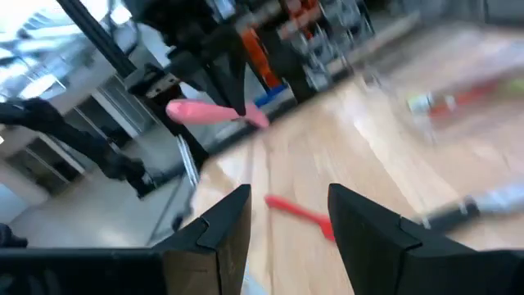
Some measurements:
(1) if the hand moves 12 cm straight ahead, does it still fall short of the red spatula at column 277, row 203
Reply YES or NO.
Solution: YES
